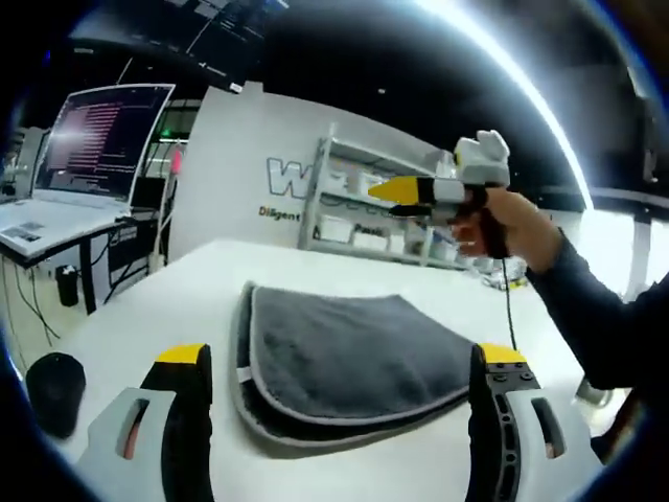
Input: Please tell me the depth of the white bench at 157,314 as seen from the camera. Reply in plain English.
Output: In this image, the depth of the white bench at 157,314 is roughly 0.23 m.
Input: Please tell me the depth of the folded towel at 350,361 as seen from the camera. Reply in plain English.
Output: In this image, the depth of the folded towel at 350,361 is roughly 0.24 m.
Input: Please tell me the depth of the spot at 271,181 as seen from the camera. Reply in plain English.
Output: In this image, the depth of the spot at 271,181 is roughly 2.60 m.
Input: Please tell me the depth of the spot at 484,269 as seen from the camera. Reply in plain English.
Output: In this image, the depth of the spot at 484,269 is roughly 3.14 m.
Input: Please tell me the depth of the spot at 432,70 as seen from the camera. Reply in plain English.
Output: In this image, the depth of the spot at 432,70 is roughly 1.63 m.
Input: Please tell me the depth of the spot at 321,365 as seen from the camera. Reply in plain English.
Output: In this image, the depth of the spot at 321,365 is roughly 0.22 m.
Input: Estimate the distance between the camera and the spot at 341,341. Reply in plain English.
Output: The camera sees the spot at 341,341 at a depth of 0.28 m.
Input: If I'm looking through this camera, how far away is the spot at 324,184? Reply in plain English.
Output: Looking through the camera, the spot at 324,184 is about 2.36 m away.
